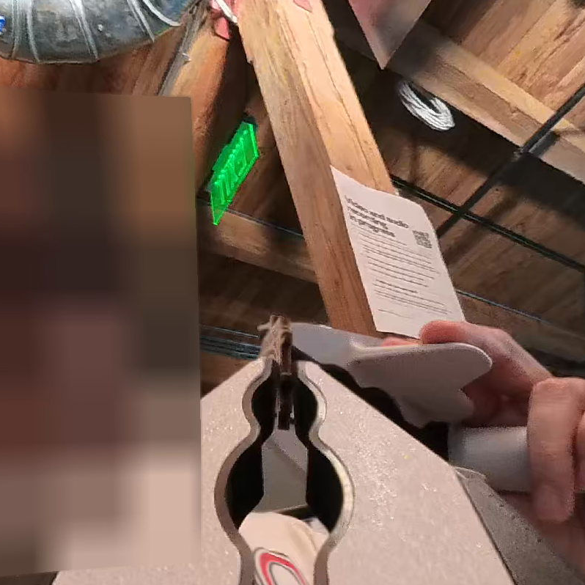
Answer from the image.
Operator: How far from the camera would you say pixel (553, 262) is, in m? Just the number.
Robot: 4.4
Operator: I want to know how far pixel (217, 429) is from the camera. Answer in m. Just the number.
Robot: 0.1
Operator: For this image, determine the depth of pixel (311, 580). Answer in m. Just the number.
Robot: 0.4
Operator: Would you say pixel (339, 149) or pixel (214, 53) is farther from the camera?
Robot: pixel (214, 53)
